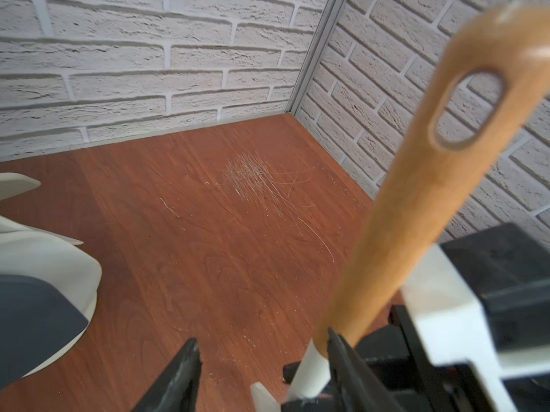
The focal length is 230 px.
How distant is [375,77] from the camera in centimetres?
58.5

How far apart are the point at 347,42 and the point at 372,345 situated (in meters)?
0.68

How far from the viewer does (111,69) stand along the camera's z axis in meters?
0.40

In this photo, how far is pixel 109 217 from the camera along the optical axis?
1.224 feet

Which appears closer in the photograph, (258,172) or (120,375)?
(120,375)

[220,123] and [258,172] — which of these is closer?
[258,172]

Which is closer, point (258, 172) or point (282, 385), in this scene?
point (282, 385)

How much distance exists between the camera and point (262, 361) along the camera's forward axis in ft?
1.08

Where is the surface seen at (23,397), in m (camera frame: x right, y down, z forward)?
(-0.272, 0.194, 0.234)

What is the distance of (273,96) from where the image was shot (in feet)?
2.31

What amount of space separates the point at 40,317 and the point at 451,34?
28.19 inches

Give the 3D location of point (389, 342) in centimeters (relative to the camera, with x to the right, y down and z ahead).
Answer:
(6.9, 7.7, 14.0)

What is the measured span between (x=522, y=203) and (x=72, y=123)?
0.87 m

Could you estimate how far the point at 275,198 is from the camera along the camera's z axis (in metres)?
0.52

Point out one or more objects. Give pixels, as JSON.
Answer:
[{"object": "spatula", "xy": [442, 179]}]

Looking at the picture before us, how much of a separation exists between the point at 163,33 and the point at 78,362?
0.49m

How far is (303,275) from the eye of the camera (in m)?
0.43

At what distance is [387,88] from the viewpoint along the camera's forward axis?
0.57 m
